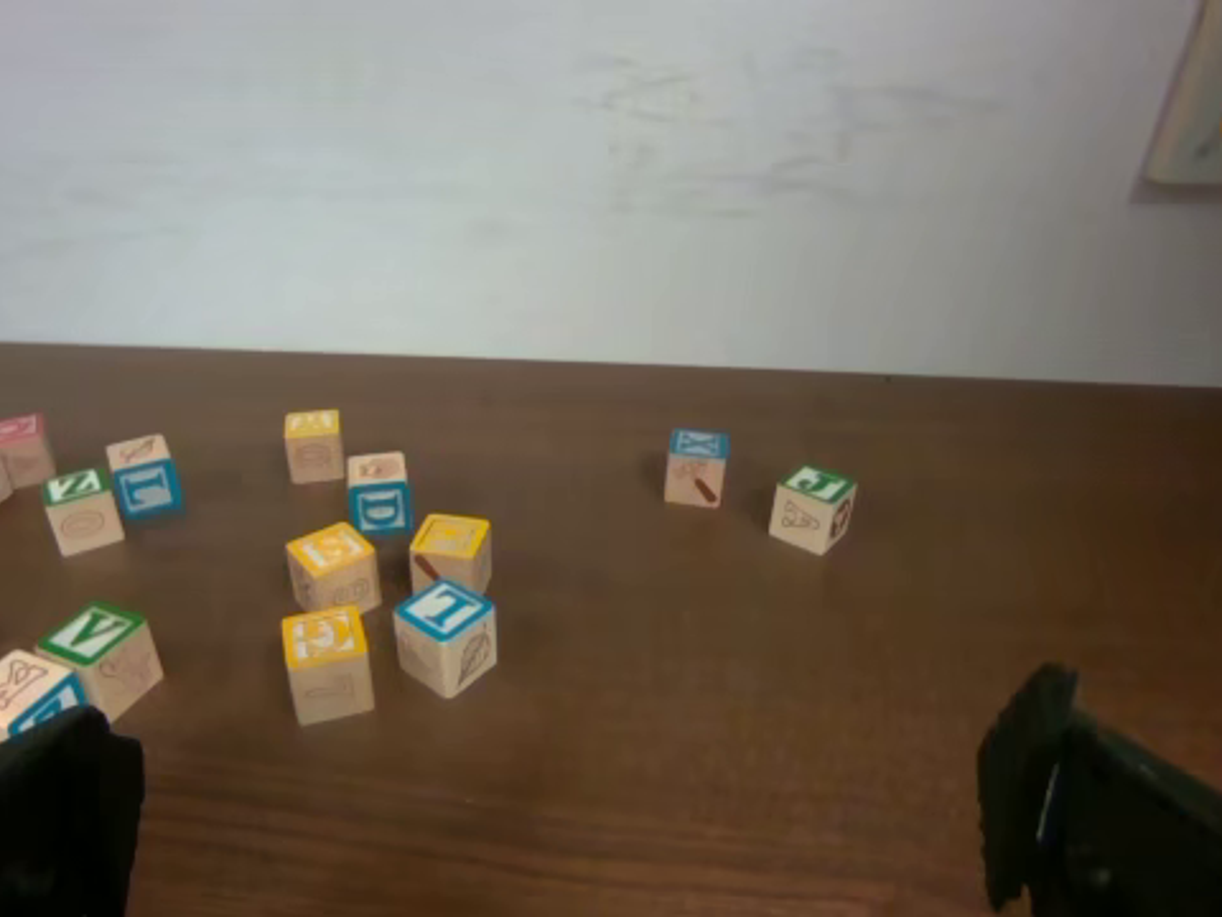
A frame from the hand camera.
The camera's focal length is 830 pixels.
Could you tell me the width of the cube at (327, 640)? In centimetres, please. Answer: 3.0 centimetres.
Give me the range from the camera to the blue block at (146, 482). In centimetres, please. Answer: 44.3 centimetres.
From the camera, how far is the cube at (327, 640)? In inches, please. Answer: 12.5 inches.
